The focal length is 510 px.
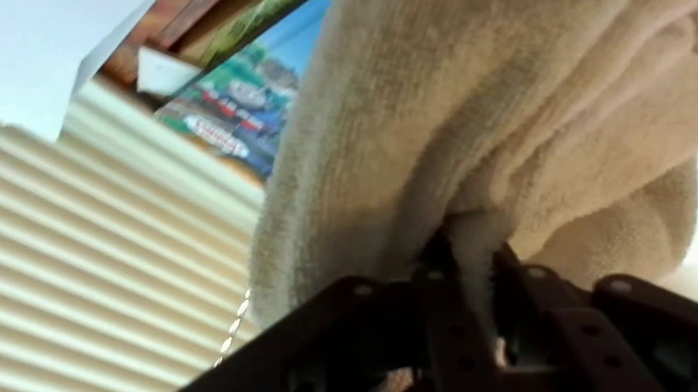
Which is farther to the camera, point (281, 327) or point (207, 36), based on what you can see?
point (207, 36)

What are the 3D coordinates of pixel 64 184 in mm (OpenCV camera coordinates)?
(-251, -10, 463)

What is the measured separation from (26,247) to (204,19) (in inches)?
10.57

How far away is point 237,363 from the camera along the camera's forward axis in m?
0.097

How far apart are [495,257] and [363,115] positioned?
55mm

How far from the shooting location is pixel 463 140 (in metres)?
0.123

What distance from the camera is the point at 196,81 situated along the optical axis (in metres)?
0.366

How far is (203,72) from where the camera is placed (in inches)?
14.19

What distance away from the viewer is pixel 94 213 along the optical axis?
0.473 meters

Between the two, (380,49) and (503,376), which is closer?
(503,376)

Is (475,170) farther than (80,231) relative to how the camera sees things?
No

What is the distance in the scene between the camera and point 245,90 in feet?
1.181

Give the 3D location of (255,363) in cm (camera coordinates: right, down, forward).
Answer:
(-1.7, 3.1, 9.7)

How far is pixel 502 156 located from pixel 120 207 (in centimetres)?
43.6

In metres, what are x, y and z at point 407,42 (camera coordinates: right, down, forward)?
(0.013, -0.033, 0.110)

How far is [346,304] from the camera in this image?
0.114m

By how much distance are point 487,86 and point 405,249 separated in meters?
0.047

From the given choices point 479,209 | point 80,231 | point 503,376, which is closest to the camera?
point 503,376

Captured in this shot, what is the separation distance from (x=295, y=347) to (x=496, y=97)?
7.1cm

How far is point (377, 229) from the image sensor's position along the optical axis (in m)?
0.132

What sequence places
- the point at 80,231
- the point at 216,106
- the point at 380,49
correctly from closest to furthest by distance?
the point at 380,49
the point at 216,106
the point at 80,231

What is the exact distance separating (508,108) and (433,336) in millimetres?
56

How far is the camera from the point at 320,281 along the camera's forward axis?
0.135 m
